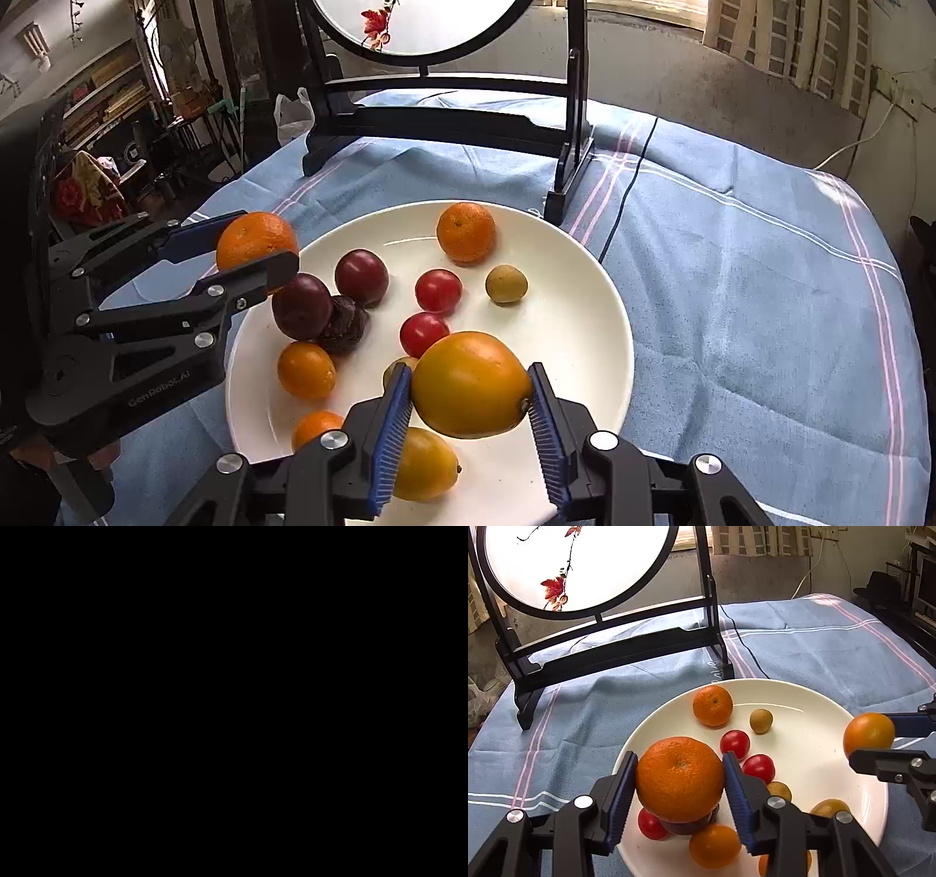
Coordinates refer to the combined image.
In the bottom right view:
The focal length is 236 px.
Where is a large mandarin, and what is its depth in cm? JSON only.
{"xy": [680, 779], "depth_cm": 9.8}
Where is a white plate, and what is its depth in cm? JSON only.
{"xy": [828, 700], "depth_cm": 22.6}
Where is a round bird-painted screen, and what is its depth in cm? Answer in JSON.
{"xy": [575, 528], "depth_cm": 23.3}
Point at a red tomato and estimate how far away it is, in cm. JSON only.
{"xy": [651, 825], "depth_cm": 16.2}
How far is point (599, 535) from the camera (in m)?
0.25
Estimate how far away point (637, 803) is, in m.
0.19
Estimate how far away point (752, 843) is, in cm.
6.4
